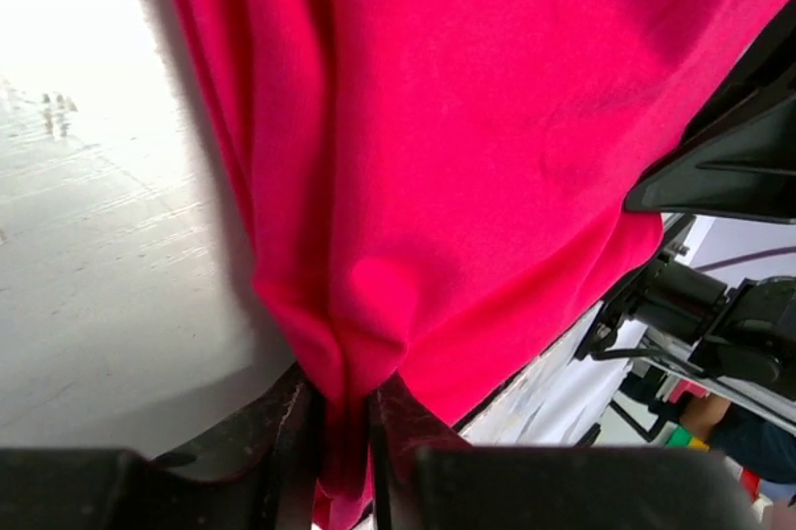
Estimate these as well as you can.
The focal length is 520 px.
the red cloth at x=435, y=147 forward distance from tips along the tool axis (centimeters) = 2.4
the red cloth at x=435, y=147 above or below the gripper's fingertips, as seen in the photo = above
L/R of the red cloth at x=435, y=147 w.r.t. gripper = right
